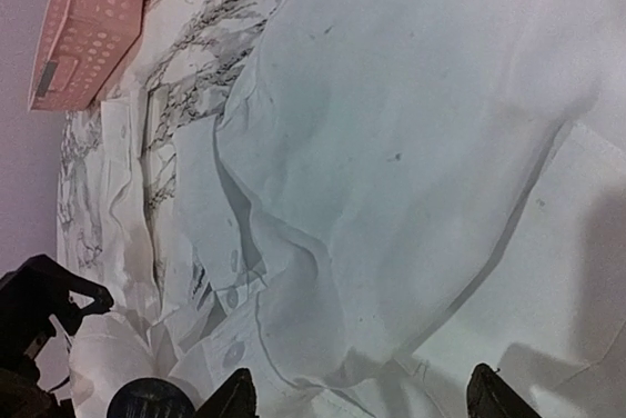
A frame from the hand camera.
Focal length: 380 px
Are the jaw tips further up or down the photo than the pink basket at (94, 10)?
down
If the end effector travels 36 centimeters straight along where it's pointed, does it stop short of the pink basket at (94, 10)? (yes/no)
no
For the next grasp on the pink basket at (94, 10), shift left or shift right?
left
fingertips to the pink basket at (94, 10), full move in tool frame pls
left 23.8 centimeters / up 12.8 centimeters / forward 24.3 centimeters
